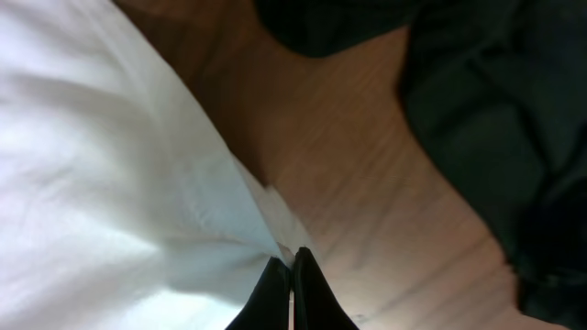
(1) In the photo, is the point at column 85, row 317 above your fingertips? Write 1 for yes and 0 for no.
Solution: 0
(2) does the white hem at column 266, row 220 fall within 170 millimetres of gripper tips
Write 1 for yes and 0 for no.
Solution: 1
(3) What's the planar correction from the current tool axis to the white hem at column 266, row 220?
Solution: 18 millimetres left, 55 millimetres down
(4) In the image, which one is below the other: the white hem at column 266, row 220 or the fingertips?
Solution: the fingertips
